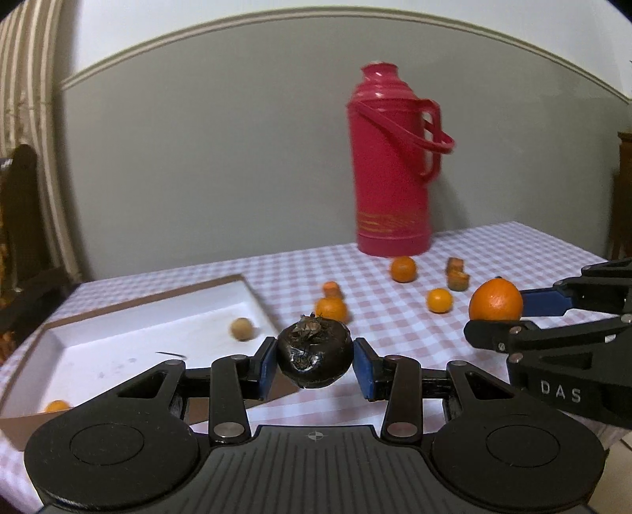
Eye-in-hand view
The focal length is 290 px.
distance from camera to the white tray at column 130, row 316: 356 mm.
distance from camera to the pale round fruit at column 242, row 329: 323 mm.
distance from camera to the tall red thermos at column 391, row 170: 480 mm.
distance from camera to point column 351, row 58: 527 mm.
